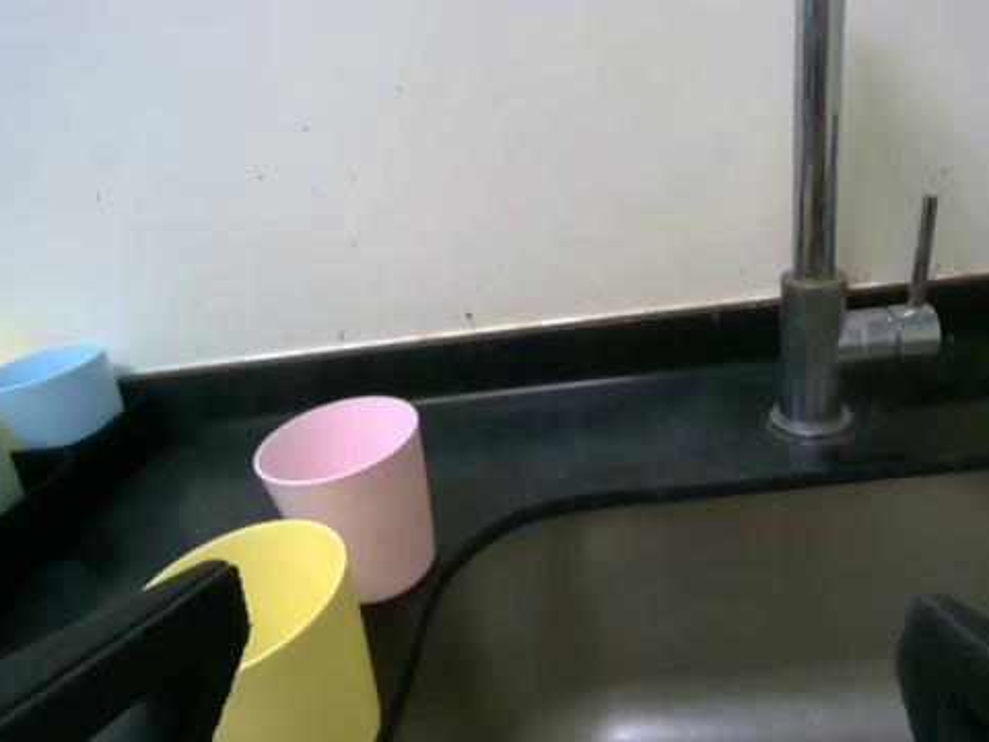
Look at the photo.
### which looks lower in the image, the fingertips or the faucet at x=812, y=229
the fingertips

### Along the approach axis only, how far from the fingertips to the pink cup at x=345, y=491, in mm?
165

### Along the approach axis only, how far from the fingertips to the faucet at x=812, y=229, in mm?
300

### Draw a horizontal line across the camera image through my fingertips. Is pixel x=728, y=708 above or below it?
below

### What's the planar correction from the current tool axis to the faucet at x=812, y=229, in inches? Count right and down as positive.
+5.0, +1.1

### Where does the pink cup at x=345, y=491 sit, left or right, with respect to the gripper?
left

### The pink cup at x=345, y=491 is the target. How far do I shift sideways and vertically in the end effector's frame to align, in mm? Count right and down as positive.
-103, +108

